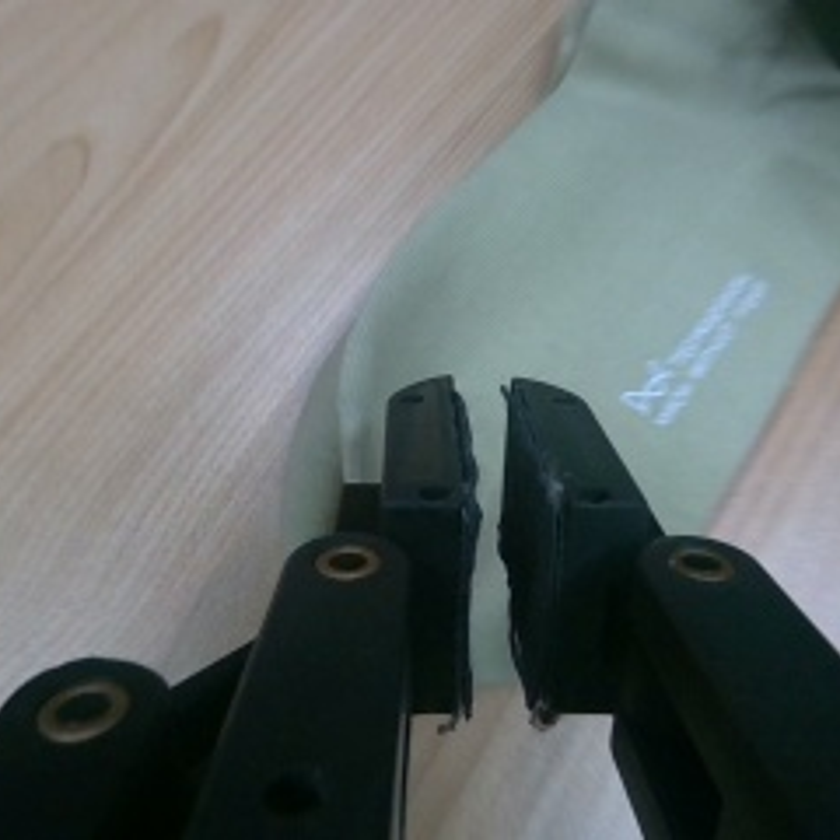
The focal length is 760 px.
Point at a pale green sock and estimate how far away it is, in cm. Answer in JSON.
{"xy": [628, 267], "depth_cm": 16.4}
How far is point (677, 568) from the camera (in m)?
0.072
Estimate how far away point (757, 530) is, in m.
0.145
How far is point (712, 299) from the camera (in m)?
0.162
